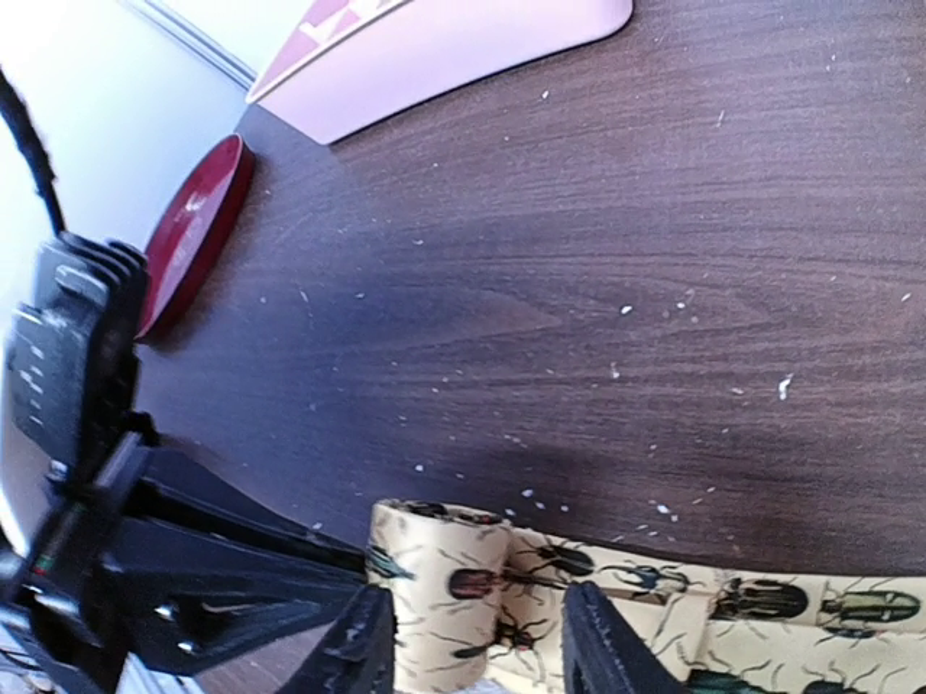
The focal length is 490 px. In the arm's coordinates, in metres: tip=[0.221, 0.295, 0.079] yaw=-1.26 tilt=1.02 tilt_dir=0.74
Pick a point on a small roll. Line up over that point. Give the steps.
Small roll: at (439, 555)
Going straight down, the gripper lands at: (601, 589)
Offset right in the image: about -0.023 m
Offset up in the image: about 0.013 m
Image right, in the arm's axes = (cos(yaw), sin(yaw)) = (cos(-1.26), sin(-1.26)) = (0.306, -0.952)
Image up, in the arm's axes = (-sin(yaw), cos(yaw)) = (0.952, 0.306)
Move = offset right * image right + offset up * image up = -0.023 * (0.306, -0.952) + 0.013 * (0.952, 0.306) = (0.005, 0.026) m
Target = tip + move = (0.221, 0.295) + (0.005, 0.026) = (0.226, 0.321) m
Length of the move = sqrt(0.005^2 + 0.026^2) = 0.026 m
Lined up before the move (within 0.02 m)? 0.026 >= 0.02, so no
